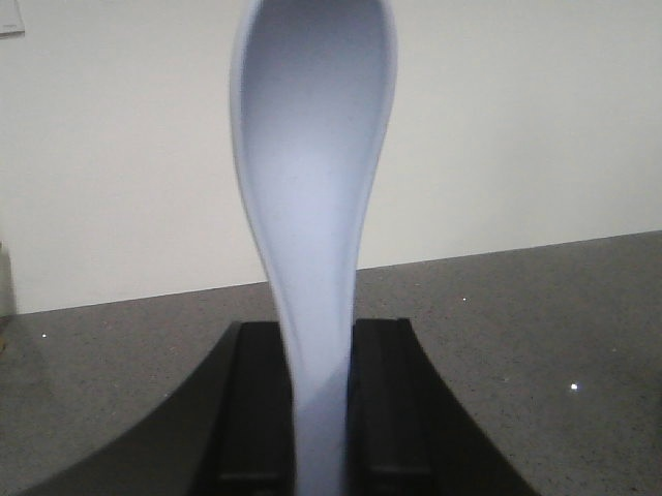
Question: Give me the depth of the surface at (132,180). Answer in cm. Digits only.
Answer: 67.5

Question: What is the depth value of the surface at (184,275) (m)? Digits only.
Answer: 0.732

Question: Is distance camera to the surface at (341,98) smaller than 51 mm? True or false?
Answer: False.

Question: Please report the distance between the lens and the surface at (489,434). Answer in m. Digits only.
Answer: 0.440

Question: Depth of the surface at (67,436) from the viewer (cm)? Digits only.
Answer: 47.9

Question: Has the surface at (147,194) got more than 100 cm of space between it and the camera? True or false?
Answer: False.

